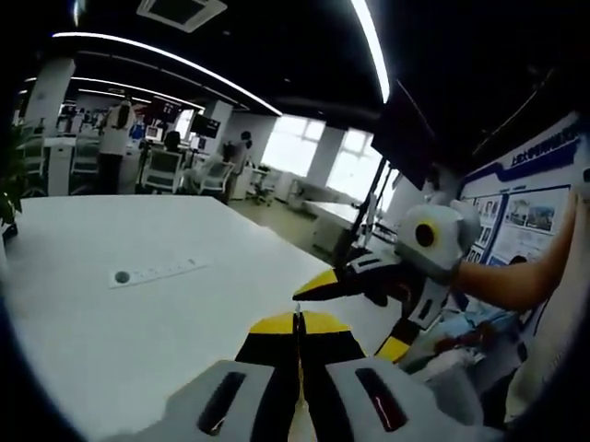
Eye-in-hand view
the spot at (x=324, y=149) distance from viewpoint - 494.2 centimeters
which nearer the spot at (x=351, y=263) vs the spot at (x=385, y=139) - the spot at (x=351, y=263)
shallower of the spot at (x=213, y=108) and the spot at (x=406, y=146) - the spot at (x=406, y=146)
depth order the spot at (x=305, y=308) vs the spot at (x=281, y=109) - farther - the spot at (x=281, y=109)
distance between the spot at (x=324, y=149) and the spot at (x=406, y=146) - 447.6 centimeters
